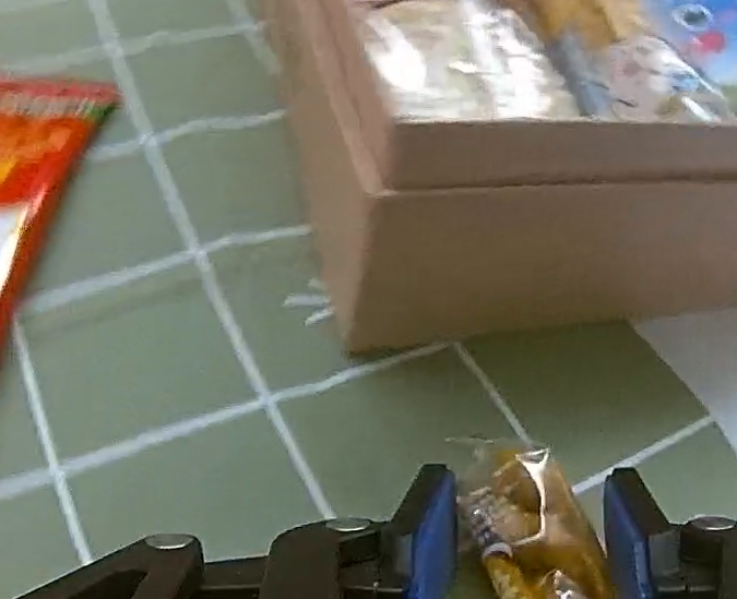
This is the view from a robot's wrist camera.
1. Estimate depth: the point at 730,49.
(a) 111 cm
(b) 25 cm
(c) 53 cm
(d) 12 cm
b
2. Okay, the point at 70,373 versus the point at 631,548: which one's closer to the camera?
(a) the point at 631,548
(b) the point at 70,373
a
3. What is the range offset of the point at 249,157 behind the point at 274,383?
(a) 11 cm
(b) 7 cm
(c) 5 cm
c
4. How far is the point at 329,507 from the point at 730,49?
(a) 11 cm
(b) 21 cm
b
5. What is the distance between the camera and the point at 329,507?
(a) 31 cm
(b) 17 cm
b
